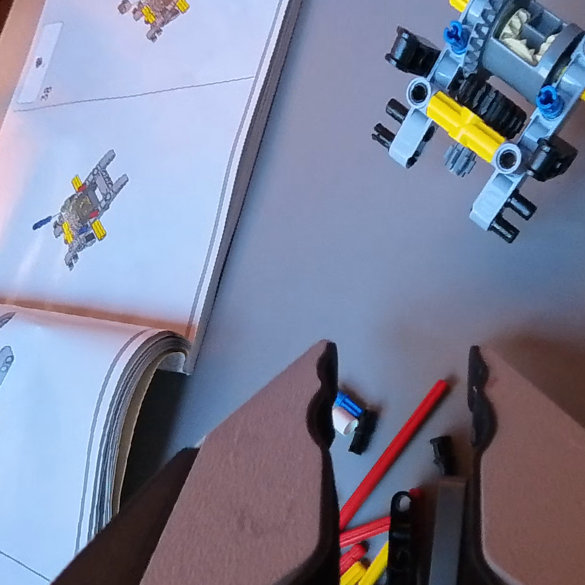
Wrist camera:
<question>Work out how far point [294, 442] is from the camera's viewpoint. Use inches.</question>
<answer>3.7</answer>
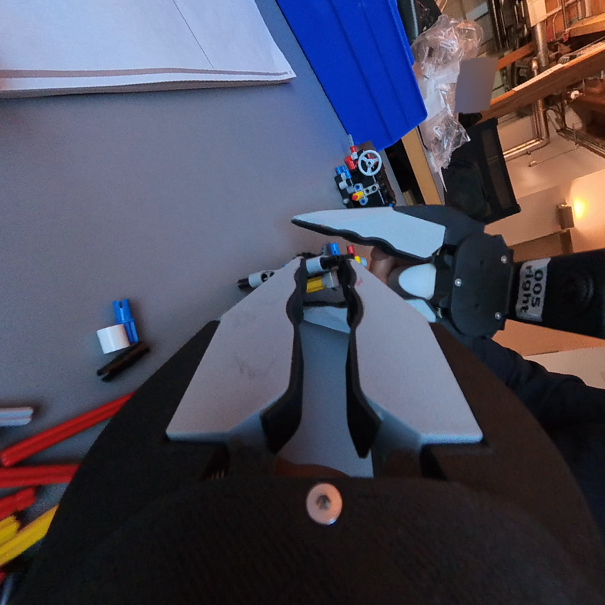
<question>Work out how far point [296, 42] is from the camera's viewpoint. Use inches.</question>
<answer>13.0</answer>
